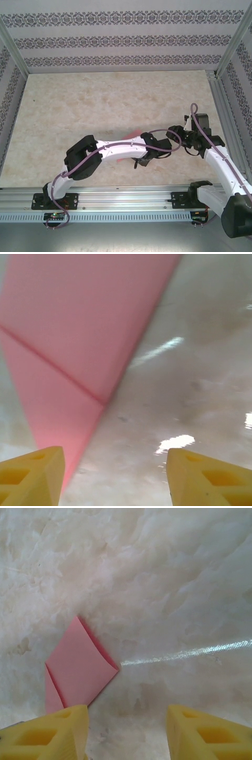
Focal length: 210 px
Q: Give the 3D distance separating the point at (1, 363) and the point at (131, 414). Tell me briefly.
A: Somewhere around 10.4 cm.
Q: Using depth, how far is the paper plane at (76, 343) from the point at (53, 347)? Tell me briefly.
A: Just about 1.7 cm.
Q: Need to know the nearer one: the paper plane at (76, 343) or the point at (192, 302). Tell me briefly.
A: The point at (192, 302).
